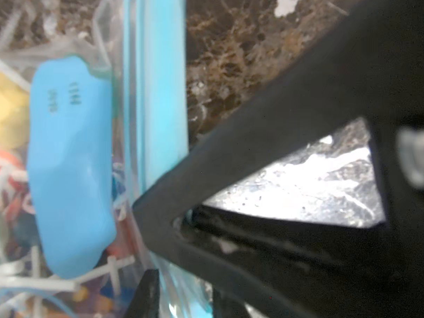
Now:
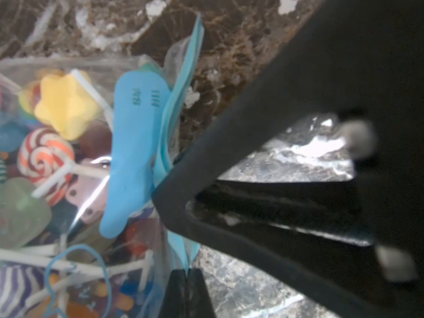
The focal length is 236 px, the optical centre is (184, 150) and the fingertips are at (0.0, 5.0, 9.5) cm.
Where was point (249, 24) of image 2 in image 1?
[241, 29]
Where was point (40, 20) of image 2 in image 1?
[4, 30]
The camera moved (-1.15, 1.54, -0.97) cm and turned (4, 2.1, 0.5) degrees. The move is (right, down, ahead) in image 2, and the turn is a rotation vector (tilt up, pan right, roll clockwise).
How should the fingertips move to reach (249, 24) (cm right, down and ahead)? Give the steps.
Same point in image 1: (241, 29)
Lens distortion: small, but non-square pixels can throw off triangulation
Depth ≈ 11.1 cm
Right of the camera ≈ 3.1 cm
Down from the camera ≈ -5.6 cm
Offset = (right, down, depth) - fingertips = (3.1, -5.6, 11.1) - (0.0, 5.0, 9.5) = (3.1, -10.6, 1.6) cm
Would closing now pinch that exact spot? no
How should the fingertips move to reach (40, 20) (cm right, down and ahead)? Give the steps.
Same point in image 1: (4, 30)
Lens distortion: small
Corrected for the turn = (4, 30) rotated by (-4, -2.1, -0.5) degrees = (-5, 49)
Parallax in x = -5 - 40 = -45 px
Pixels from centre = -5 - 184 = -189 px
Depth = (focal length × move right - pixels from centre × move ahead) / parallax = (236 × (-1.15) - (-189) × (-0.97)) / (-45) = (-271.4 - 183.33) / (-45) = -454.73 / (-45) = 10.1 cm
Right of the camera ≈ -6.2 cm
Down from the camera ≈ -5.2 cm
Offset = (right, down, depth) - fingertips = (-6.2, -5.2, 10.1) - (0.0, 5.0, 9.5) = (-6.2, -10.2, 0.6) cm
Would closing now pinch that exact spot? no
